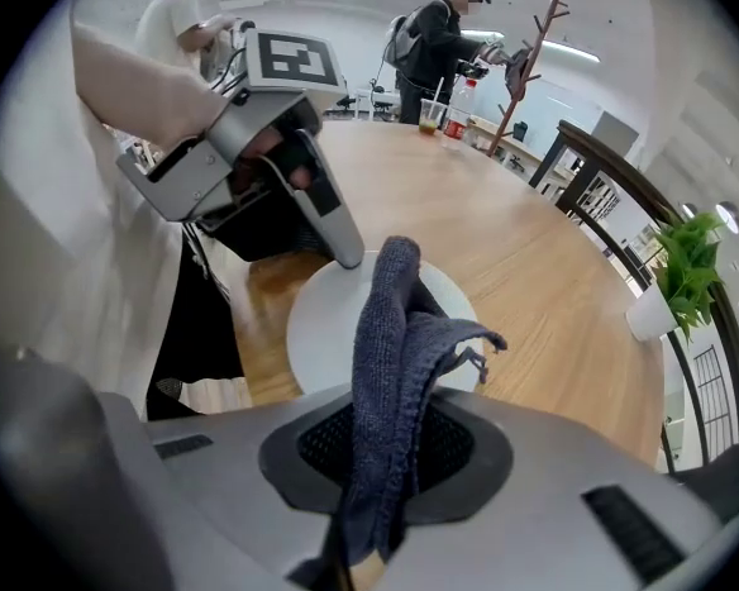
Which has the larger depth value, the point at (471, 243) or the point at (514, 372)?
point at (471, 243)
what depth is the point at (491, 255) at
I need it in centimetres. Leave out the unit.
21.9
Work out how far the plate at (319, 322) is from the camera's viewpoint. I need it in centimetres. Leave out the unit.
14.3
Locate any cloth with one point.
(390, 346)
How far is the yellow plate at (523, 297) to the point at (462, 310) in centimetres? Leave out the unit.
No yellow plate in this image.
